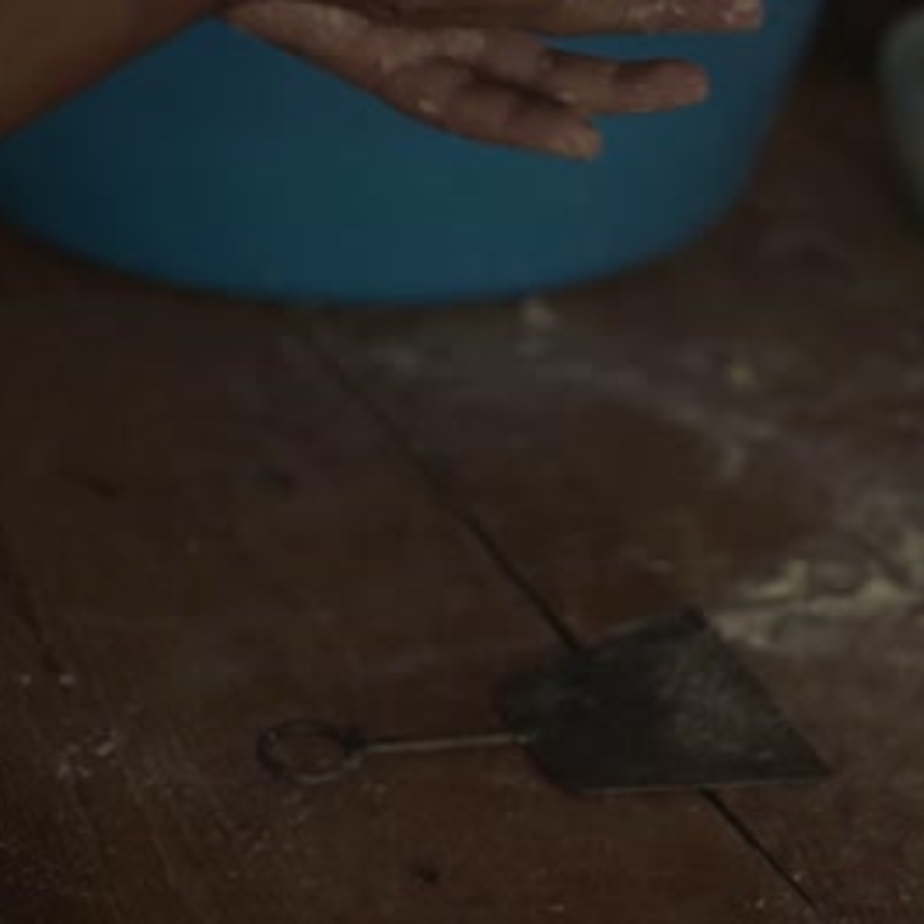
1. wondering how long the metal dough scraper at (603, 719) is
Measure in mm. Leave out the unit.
232
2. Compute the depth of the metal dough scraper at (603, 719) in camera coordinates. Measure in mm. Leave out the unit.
1434
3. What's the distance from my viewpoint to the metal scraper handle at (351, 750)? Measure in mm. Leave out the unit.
1413
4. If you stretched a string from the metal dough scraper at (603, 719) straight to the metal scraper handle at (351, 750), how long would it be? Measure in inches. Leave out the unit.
4.5
